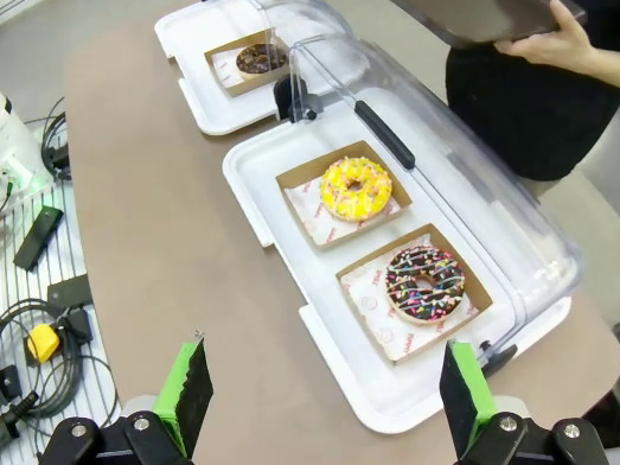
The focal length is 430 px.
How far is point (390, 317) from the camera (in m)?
0.491
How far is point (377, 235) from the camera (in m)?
0.547
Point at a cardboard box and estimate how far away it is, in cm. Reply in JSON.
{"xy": [299, 184], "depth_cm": 60.4}
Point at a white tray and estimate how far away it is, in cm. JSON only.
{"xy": [391, 397], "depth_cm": 44.5}
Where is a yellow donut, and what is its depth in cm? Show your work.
Location: (357, 185)
Edges: (321, 189), (390, 189)
Apparent size = 390 − 321 = 69 px
Real size ≈ 9.2 cm
Distance = focal length × real size ÷ apparent size = 430 × 9.2 ÷ 69 = 57.3 cm
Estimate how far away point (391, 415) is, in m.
0.429
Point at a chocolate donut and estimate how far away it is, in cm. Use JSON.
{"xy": [257, 59], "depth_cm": 73.9}
